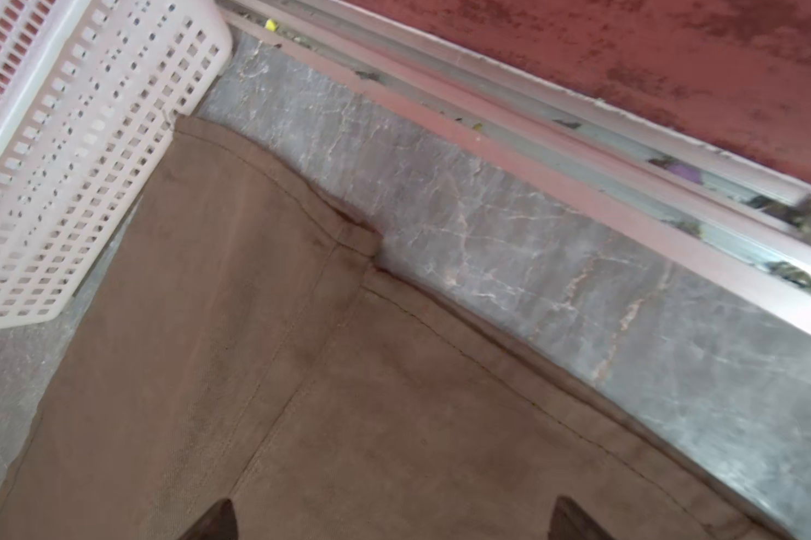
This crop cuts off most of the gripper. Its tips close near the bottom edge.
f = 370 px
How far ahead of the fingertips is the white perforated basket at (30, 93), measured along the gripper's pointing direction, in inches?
6.7
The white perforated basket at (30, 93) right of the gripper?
No
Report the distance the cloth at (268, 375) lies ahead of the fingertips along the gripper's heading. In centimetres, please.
13.6
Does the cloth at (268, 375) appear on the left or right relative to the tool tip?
left
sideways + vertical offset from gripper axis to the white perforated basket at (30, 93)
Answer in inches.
7.5 to the left, 3.8 up
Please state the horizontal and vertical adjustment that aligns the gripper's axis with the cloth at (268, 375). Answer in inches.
2.9 to the left, 2.1 down
